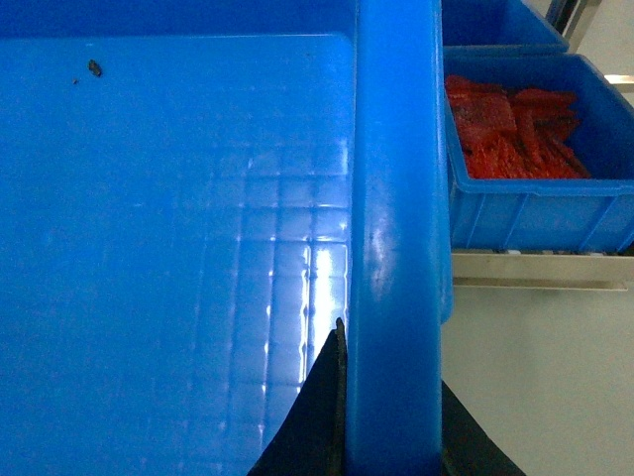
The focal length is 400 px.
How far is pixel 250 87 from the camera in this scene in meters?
0.27

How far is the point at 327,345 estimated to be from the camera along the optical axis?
0.280ft

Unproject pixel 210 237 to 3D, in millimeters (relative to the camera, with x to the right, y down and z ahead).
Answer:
(-68, -5, 243)

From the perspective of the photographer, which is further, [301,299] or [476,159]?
[476,159]

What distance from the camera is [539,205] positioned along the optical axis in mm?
670

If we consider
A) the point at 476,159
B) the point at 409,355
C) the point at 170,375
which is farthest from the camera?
the point at 476,159

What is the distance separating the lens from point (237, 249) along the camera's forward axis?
0.24 metres

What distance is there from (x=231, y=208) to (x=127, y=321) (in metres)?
0.09

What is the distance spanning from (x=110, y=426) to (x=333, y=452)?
7.96 inches

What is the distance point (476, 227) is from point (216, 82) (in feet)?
1.88

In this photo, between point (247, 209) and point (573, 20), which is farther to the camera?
point (573, 20)

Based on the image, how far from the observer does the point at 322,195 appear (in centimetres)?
24.6

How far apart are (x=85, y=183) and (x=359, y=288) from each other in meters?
0.25

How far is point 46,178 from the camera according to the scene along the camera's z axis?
0.26m

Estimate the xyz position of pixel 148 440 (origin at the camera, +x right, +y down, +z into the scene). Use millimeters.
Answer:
(-92, 103, 209)

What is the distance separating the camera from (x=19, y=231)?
251mm

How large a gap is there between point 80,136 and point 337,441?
28.4 centimetres

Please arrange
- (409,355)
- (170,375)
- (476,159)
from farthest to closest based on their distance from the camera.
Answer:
(476,159)
(170,375)
(409,355)

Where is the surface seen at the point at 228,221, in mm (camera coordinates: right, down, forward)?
(-58, -15, 246)

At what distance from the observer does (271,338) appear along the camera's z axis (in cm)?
22.1

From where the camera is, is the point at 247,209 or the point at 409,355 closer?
the point at 409,355

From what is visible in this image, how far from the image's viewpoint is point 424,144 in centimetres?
7.5

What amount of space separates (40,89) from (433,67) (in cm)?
30.5
